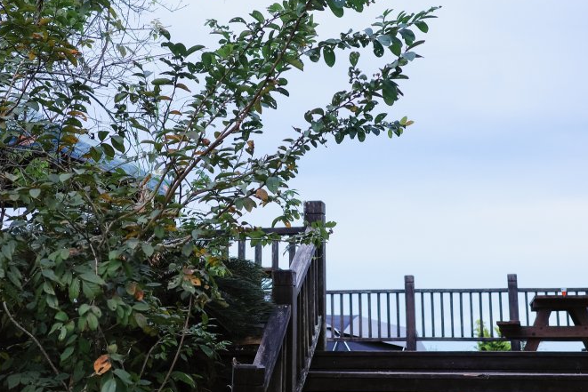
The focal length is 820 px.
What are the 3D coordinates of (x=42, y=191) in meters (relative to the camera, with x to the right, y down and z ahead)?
(-0.92, -0.02, 2.98)

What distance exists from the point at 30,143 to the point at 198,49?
1.00 m

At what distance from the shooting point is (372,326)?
38.5ft

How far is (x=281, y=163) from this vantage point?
125 inches

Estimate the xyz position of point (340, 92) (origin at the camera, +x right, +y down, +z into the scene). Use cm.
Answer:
(19, -42, 332)

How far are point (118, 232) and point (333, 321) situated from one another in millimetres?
8715

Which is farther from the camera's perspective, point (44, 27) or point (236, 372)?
point (236, 372)

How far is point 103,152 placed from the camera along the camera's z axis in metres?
3.23

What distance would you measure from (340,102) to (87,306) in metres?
1.29

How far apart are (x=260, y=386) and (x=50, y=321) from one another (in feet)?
3.92

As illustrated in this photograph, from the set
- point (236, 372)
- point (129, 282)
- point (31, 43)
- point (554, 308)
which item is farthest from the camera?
point (554, 308)

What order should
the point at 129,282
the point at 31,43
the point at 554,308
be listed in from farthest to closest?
the point at 554,308, the point at 31,43, the point at 129,282

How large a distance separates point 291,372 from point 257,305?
522 millimetres

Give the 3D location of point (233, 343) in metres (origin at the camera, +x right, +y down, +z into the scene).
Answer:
(-0.41, 0.99, 5.55)

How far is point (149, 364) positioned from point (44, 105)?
4.24 ft

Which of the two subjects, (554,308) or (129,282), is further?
(554,308)

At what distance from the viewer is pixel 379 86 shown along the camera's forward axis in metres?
3.15

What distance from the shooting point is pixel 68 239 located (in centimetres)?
315

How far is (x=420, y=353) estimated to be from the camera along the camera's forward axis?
20.9 ft

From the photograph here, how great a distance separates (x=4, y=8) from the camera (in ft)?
10.6

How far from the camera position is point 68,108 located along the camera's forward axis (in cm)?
353

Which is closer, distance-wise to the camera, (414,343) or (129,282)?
(129,282)

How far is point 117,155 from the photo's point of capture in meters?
5.04
